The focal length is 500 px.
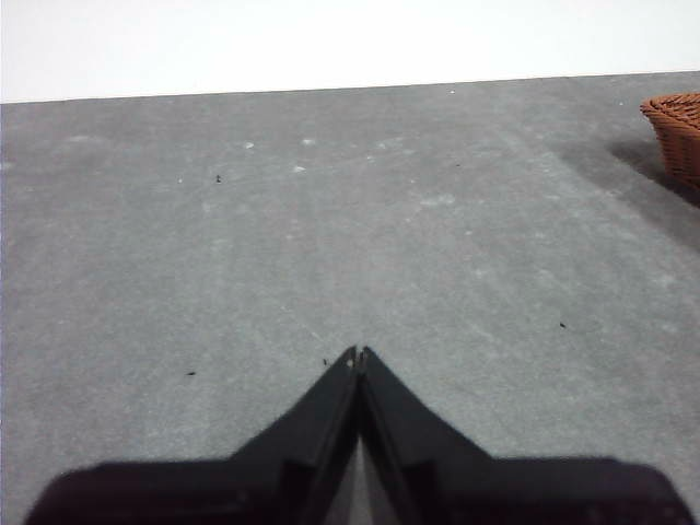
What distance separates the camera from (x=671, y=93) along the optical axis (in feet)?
2.261

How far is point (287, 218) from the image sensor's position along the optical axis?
1.334ft

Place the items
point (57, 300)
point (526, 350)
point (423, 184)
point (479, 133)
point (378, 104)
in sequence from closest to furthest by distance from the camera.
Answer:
point (526, 350), point (57, 300), point (423, 184), point (479, 133), point (378, 104)

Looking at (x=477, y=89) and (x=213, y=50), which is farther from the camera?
(x=477, y=89)

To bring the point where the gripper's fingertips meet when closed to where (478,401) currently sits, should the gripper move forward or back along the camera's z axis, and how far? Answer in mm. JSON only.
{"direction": "forward", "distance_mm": 123}

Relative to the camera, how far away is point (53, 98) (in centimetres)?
65.2

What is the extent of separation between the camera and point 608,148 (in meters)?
0.526

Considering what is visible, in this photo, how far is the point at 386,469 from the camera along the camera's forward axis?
0.086 m

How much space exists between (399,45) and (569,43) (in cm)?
25.5

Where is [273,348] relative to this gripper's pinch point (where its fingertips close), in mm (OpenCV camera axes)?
(-48, 22, 153)

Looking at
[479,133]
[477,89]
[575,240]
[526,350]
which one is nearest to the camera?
[526,350]

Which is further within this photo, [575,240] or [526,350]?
[575,240]

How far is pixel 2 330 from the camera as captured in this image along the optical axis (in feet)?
0.971

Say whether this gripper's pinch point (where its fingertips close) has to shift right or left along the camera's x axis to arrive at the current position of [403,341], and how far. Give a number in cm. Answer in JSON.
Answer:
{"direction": "right", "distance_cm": 2.6}

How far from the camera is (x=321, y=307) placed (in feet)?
1.031

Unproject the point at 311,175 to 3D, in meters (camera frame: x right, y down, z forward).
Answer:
(-0.045, -0.084, 0.473)

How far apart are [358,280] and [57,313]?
0.621 ft

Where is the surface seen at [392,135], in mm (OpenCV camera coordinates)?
(38, -144, 557)

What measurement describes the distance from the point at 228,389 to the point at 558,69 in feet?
2.333

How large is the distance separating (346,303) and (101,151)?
35.3 cm

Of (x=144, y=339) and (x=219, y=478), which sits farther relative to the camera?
(x=144, y=339)

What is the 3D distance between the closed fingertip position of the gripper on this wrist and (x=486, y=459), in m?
0.076

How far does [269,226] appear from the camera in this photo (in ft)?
1.296

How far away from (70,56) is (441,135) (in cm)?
47.5

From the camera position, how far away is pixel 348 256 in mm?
362

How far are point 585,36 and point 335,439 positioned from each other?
0.810 m

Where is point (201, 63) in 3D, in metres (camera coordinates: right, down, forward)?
(-0.207, -0.264, 0.661)
